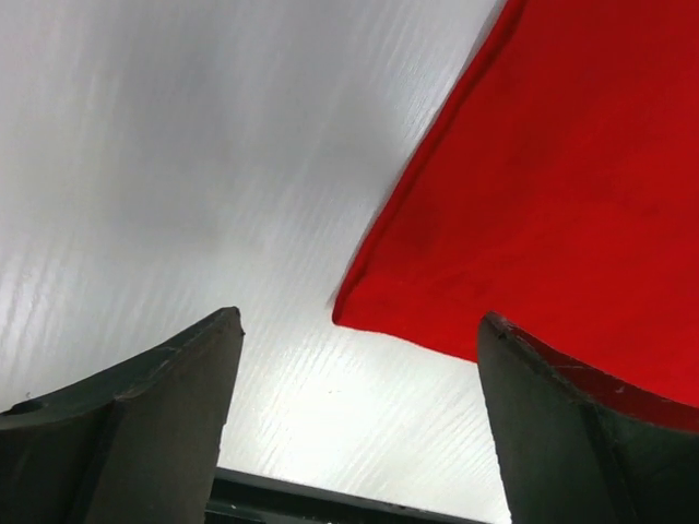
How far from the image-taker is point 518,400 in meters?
0.108

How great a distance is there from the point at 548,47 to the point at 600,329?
124 mm

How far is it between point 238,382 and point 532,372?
140mm

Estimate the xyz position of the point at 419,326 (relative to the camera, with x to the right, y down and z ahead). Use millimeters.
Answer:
(29, 27, 197)

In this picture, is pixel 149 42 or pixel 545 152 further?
pixel 545 152

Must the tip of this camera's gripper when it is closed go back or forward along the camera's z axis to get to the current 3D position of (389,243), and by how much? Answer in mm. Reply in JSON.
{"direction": "forward", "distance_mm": 25}

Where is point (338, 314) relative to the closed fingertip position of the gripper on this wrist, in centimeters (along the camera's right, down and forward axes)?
(-0.6, 0.2, 4.0)

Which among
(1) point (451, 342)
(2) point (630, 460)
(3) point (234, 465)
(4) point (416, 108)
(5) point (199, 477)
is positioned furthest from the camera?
(3) point (234, 465)

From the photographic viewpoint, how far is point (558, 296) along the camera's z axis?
0.635 ft

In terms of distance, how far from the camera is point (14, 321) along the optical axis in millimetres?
177

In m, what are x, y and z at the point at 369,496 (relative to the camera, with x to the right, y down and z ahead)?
(0.011, 0.130, 0.260)

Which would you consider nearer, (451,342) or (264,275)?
(264,275)

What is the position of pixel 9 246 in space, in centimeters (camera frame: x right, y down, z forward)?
(-11.6, -0.5, 16.1)

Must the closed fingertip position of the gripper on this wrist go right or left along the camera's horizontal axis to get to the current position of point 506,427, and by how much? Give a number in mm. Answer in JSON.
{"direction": "right", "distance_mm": 38}

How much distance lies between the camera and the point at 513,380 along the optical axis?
0.362 feet

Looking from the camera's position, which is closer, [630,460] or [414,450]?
[630,460]

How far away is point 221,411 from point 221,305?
0.059 m

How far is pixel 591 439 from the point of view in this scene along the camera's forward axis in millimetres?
74

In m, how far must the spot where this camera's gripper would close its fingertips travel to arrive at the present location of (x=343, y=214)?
0.040

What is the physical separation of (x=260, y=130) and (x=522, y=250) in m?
0.106

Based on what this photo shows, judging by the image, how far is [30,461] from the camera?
2.18 inches

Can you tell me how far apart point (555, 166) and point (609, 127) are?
0.021 metres

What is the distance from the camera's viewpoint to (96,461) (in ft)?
0.227

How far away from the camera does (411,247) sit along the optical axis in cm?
17.5

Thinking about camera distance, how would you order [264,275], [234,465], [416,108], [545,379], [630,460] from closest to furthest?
[630,460]
[545,379]
[416,108]
[264,275]
[234,465]

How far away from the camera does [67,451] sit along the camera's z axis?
0.063m

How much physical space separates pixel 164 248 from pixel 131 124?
0.044 meters
